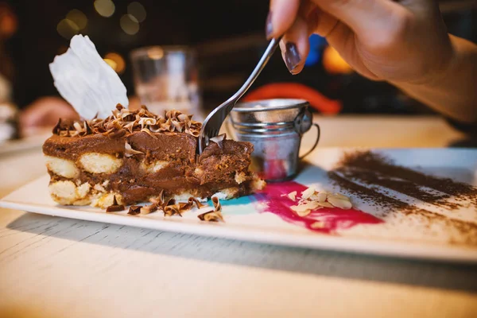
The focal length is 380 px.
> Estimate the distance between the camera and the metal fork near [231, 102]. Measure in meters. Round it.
0.20 m
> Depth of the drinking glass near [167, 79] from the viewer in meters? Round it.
0.46 m
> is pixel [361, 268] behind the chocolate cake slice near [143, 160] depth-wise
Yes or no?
no
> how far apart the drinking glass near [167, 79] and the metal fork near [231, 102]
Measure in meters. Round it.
0.27 m
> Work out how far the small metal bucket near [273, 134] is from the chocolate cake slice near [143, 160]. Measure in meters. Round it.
0.08 m
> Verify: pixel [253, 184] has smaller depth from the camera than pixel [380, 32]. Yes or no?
no
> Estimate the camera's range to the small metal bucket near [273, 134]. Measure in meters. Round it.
0.23 m
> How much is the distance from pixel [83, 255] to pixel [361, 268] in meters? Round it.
0.12 m
